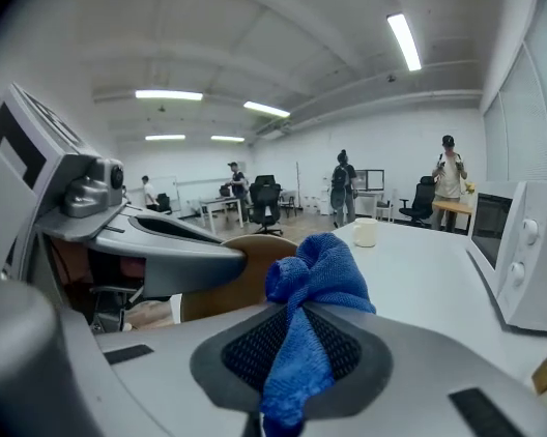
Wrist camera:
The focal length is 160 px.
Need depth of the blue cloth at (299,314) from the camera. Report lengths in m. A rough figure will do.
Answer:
0.09 meters or so.
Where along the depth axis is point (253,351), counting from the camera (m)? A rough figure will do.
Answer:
Roughly 0.07 meters.
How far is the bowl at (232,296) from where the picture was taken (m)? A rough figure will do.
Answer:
0.13 meters or so.
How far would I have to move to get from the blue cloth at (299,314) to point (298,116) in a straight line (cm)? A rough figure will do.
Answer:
My estimate is 507 centimeters.
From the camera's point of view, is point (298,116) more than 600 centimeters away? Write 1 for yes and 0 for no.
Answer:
0
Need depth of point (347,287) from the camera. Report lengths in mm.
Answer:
Somewhere near 93 millimeters.
